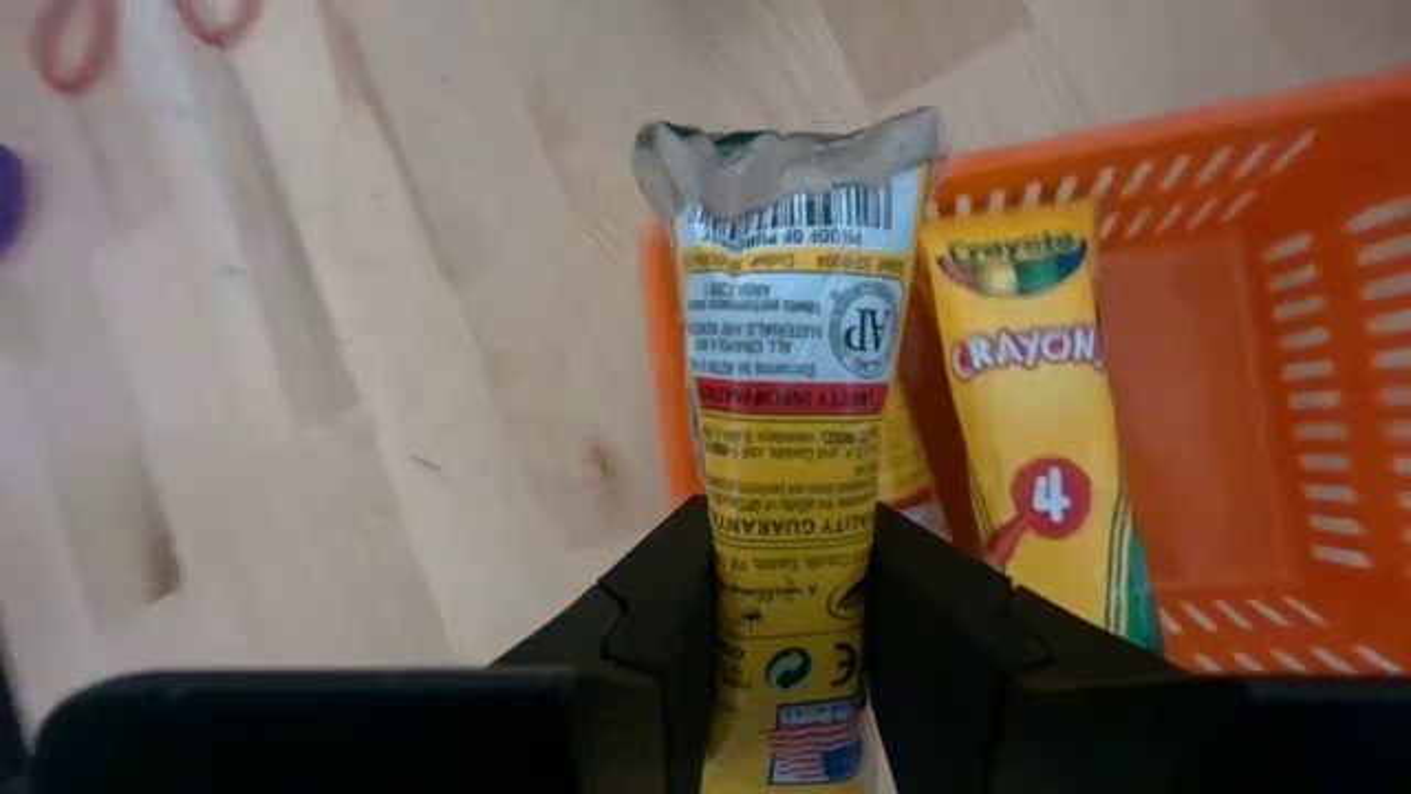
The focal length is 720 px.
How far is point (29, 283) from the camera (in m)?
0.276
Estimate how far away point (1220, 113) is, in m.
0.126
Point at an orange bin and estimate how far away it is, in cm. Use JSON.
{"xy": [1251, 190], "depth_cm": 15.1}
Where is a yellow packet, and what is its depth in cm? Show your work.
Position in the image: (1010, 261)
Edge pixels: (966, 446), (1114, 424)
Apparent size = sqrt((1114 - 966)^2 + (446 - 424)^2) = 150 px
True size ≈ 2.7 cm
Depth = focal length * true size / apparent size = 720 * 2.7 / 150 = 13.0 cm
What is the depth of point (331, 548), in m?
0.240
